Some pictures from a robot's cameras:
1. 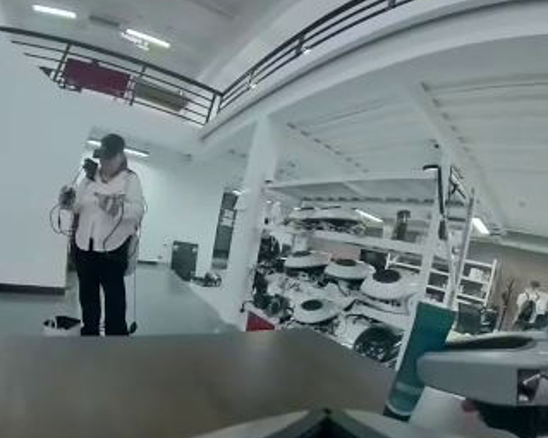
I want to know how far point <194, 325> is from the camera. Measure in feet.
About 8.4 feet.
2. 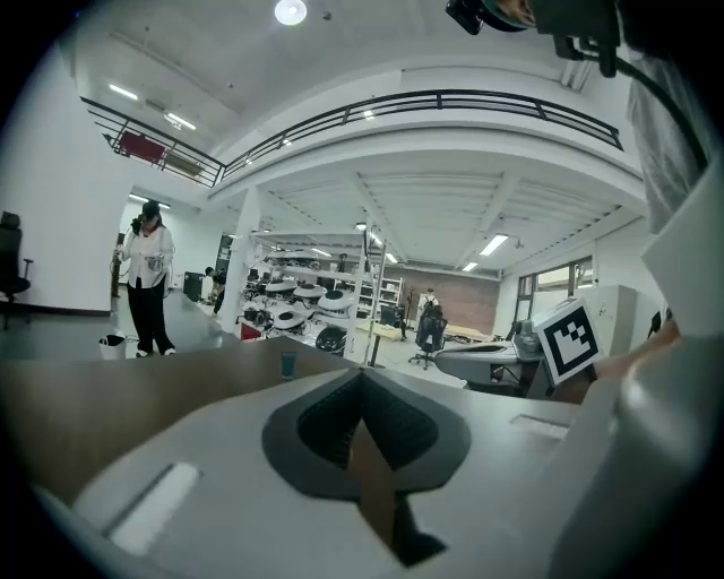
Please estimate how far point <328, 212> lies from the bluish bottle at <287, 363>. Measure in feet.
Somewhere around 12.0 feet.
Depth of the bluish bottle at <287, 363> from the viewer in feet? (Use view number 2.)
That's 1.3 feet.
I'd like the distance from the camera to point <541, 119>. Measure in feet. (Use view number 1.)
I'd say 5.0 feet.
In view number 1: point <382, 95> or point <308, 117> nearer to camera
Pretty sure it's point <382, 95>.
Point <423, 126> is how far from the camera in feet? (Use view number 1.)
Looks like 8.2 feet.
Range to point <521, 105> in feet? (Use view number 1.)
About 5.1 feet from the camera.
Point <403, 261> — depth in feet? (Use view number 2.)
Its depth is about 15.5 feet.
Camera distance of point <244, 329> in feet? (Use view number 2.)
Looks like 7.6 feet.
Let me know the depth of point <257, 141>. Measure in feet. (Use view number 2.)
About 11.7 feet from the camera.
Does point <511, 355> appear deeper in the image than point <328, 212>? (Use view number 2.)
No
